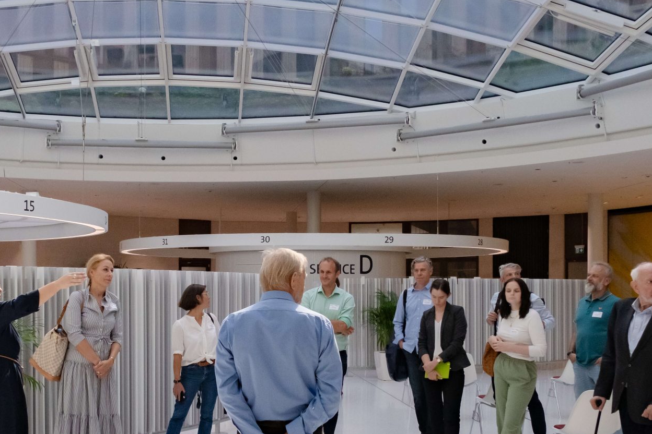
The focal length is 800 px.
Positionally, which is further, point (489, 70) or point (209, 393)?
point (489, 70)

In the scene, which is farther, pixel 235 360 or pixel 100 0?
pixel 100 0

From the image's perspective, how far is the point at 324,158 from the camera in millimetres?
20572

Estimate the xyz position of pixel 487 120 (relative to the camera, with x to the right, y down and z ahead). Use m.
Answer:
(3.56, -2.12, 18.88)

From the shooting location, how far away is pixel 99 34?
18105 mm

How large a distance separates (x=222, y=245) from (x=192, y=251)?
1.55 m

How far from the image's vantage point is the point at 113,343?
5.97 m

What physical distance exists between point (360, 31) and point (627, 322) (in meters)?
13.8

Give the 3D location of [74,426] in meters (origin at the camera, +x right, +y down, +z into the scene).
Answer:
(-1.94, 1.62, 5.92)

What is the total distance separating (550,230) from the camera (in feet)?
98.4

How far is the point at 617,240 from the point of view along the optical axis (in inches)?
1109

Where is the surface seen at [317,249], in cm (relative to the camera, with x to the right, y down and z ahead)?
(-24, 79, 1928)

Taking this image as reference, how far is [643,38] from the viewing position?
1584cm

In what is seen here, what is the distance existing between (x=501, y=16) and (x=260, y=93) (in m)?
6.17

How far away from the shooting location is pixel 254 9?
17936mm

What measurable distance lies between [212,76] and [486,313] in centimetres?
855

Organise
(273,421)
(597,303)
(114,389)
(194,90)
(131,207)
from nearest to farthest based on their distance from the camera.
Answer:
(273,421), (114,389), (597,303), (194,90), (131,207)

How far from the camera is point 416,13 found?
1746 centimetres

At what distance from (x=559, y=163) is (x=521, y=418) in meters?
12.6

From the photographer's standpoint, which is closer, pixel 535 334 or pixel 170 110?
pixel 535 334

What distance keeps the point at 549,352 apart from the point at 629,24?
25.7 feet

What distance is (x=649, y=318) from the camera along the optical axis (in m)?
5.26

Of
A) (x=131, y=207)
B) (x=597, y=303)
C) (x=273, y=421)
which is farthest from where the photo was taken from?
(x=131, y=207)
